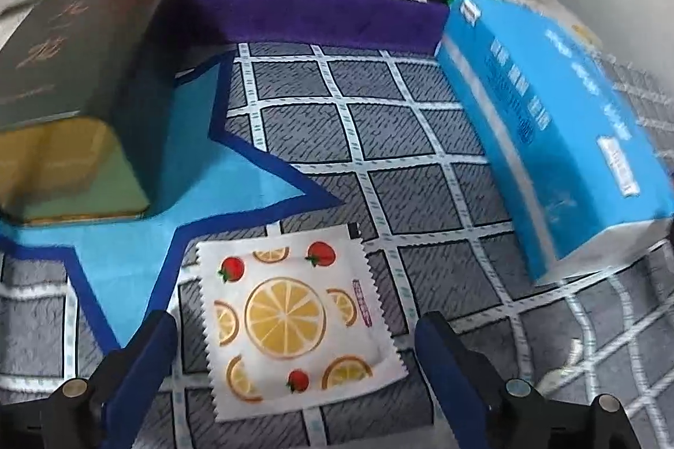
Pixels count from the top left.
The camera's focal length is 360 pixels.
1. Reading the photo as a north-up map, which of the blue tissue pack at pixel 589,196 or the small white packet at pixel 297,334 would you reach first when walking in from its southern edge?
the small white packet
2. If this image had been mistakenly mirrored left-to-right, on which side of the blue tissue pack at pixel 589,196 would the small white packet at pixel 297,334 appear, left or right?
right
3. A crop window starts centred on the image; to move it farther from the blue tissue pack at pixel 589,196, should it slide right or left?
left
